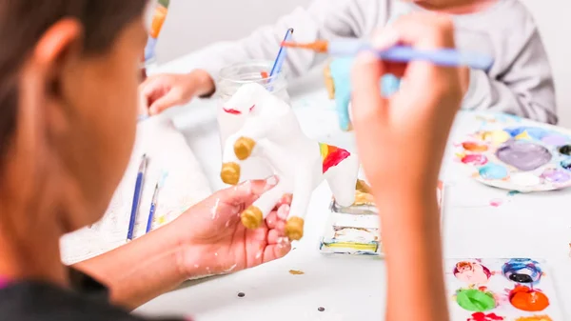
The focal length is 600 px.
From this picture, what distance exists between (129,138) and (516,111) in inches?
25.1

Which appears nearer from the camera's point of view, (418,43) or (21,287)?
(21,287)

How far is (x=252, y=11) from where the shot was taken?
118cm

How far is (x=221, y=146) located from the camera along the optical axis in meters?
0.65

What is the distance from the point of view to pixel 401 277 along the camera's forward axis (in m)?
0.36

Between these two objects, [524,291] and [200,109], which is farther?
[200,109]

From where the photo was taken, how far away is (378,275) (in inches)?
20.0

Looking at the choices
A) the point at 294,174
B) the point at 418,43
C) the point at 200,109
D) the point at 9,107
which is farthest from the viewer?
the point at 200,109

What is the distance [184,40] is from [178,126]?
49cm

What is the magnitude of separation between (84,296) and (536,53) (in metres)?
0.84

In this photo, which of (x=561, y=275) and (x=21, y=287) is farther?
(x=561, y=275)

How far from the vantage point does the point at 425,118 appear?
0.33m

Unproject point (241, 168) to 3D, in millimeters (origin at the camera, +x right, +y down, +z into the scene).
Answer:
(-33, 6, 453)

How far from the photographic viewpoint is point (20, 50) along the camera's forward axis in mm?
258

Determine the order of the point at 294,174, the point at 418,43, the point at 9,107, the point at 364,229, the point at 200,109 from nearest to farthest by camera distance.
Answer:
the point at 9,107
the point at 418,43
the point at 294,174
the point at 364,229
the point at 200,109

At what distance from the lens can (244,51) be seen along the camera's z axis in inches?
35.6

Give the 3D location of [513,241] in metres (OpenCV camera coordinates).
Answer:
(0.20, 0.07, 0.54)

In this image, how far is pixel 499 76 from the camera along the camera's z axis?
2.94ft

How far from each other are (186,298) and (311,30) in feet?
1.80

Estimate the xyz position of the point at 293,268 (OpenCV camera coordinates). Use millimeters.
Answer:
(7, 94, 528)

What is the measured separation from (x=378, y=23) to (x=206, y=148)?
394mm

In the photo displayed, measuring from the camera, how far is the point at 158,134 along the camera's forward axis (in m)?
0.72

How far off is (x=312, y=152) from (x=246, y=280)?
132mm
